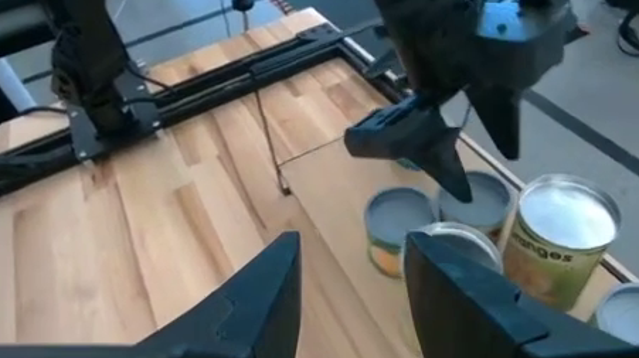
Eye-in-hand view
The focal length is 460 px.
Say the depth of the spot at 585,70. In mm, please. Just the number.
1967
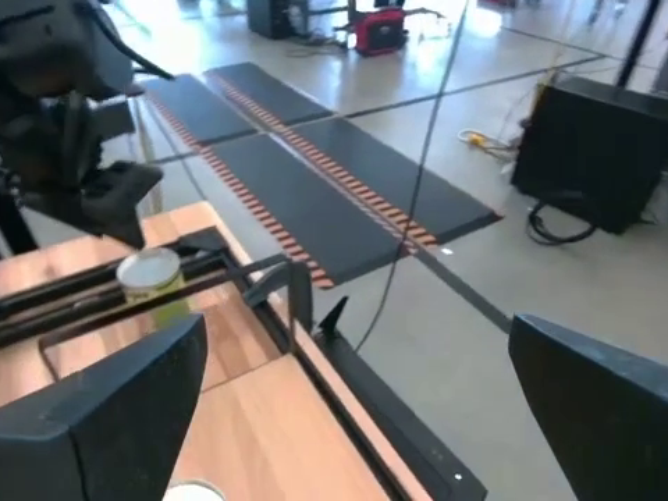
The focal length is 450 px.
Say the depth of the spot at 494,252. In mm, please. Just the number.
2061
